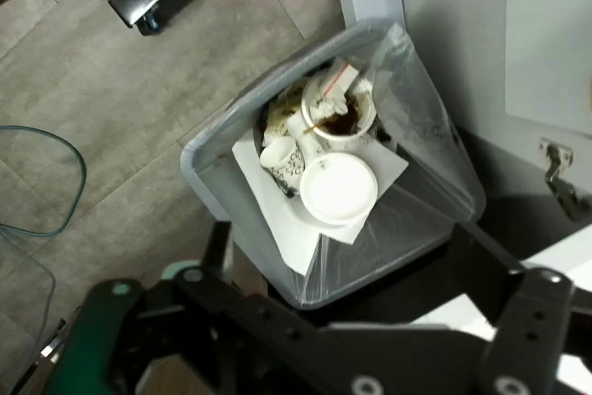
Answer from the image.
Q: Any idea how wide the cup at pixel (282, 161) is? (Unit: centimetres) Digits only.
A: 9.9
Q: How far is the cup at pixel (282, 161) from where the picture was taken? (Unit: centimetres) Digits only.
A: 85.1
